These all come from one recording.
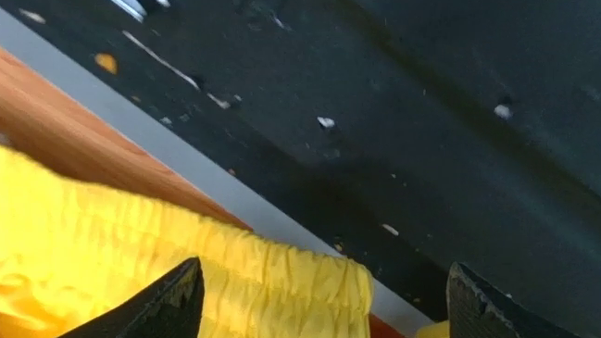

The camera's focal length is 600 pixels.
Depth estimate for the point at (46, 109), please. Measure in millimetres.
~236 millimeters.
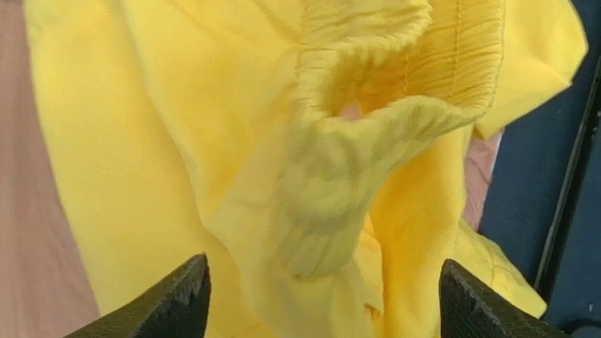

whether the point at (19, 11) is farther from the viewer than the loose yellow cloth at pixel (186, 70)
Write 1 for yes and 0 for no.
1
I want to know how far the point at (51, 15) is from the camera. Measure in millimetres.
~240 millimeters.
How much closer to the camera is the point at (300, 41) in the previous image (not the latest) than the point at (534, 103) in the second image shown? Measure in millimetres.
44 millimeters.
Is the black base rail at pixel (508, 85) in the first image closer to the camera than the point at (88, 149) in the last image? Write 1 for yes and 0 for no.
1
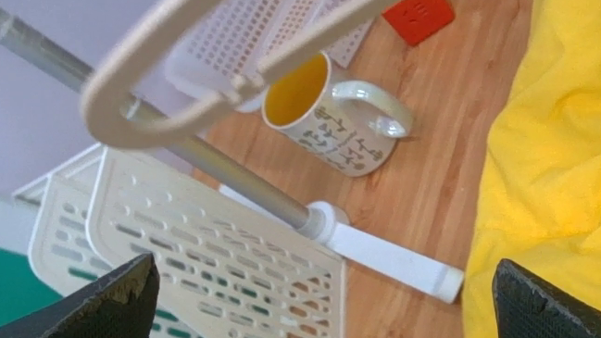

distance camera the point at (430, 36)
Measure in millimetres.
~660 millimeters.
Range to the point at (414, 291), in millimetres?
~532 millimeters.
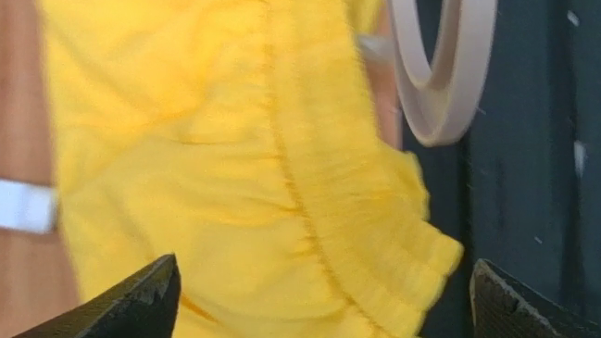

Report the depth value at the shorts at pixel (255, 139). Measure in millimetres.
~313 millimeters.
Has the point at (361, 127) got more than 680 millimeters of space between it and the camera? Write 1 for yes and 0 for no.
0
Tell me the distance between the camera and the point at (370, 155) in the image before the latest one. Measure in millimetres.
~606 millimeters.
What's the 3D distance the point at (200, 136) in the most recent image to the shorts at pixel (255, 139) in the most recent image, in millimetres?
~31 millimeters.
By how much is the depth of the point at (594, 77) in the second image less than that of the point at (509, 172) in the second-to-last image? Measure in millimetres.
223 millimeters.
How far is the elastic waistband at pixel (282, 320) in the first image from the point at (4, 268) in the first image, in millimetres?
~122 millimeters.
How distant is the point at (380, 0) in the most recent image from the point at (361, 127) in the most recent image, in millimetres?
~98 millimeters.
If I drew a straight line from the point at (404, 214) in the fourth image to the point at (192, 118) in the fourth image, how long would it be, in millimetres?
~130 millimeters.
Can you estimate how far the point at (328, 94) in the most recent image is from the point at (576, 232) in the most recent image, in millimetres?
~160 millimeters.
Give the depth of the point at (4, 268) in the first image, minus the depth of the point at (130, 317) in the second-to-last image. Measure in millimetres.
107 millimeters.
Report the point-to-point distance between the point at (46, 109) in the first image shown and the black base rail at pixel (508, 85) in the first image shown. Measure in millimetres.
~171 millimeters.
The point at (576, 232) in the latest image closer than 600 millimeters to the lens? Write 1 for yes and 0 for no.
1
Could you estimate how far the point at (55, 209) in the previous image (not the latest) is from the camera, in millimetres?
~472 millimeters.
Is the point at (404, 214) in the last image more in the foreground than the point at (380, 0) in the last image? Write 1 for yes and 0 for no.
1
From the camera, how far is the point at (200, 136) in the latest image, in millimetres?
~320 millimeters.
